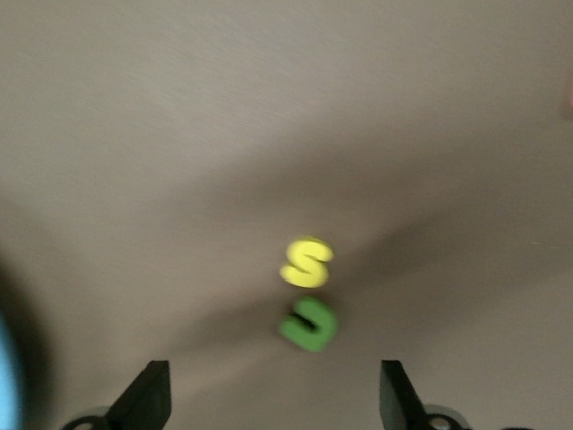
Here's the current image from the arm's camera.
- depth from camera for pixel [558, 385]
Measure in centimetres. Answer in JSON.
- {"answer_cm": 21.7}
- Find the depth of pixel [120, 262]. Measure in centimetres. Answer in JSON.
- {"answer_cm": 20.6}
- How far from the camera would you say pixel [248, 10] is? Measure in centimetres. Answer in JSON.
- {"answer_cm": 18.1}
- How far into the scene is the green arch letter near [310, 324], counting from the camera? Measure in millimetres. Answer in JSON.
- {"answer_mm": 210}
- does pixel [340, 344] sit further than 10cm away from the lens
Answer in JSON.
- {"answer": true}
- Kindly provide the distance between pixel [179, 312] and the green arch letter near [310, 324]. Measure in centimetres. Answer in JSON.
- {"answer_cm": 6.9}
